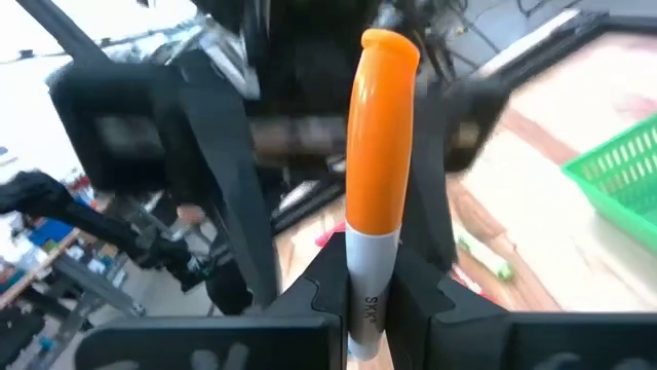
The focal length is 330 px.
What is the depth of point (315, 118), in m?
0.149
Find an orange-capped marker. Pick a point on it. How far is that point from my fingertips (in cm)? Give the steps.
Where the fingertips would meet: pixel (362, 244), depth ≈ 10.9 cm
Orange-capped marker: pixel (380, 134), depth ≈ 6.1 cm
Ahead = object depth - fingertip depth = 6.1 - 10.9 = -4.8 cm
Right of the fingertips ≈ -0.1 cm
Down from the fingertips ≈ -2.8 cm
Total distance = sqrt(ahead^2 + right^2 + down^2) = sqrt((-4.8)^2 + (-0.1)^2 + (-2.8)^2) = 5.6 cm
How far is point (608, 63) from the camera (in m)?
0.488
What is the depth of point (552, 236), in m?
0.343
